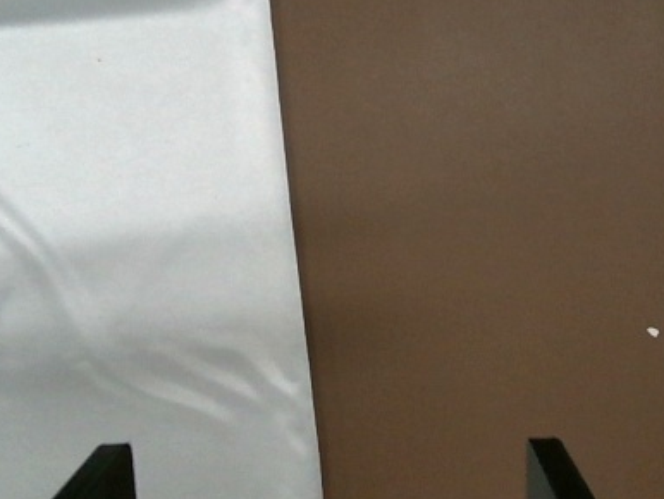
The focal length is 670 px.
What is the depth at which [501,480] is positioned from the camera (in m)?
0.597

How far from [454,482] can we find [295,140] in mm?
334

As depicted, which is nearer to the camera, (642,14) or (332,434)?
(642,14)

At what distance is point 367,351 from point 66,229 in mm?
279

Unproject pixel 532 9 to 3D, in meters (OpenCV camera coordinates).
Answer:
(0.167, -0.199, 0.531)

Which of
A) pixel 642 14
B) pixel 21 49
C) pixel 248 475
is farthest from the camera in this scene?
pixel 248 475

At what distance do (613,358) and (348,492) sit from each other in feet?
0.863

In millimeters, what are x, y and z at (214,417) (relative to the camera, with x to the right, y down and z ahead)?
(-102, 146, 602)

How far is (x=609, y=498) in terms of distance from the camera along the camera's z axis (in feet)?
1.944

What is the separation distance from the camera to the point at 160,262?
583 millimetres

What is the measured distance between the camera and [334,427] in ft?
1.966

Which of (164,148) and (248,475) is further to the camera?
(248,475)

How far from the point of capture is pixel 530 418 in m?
0.586

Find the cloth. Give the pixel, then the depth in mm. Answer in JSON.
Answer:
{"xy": [45, 224], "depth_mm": 585}

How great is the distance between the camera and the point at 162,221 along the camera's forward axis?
57.8cm

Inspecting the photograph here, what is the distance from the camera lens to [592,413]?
1.907 feet

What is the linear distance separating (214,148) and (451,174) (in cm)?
20.2

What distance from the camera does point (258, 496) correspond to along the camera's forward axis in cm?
61.1
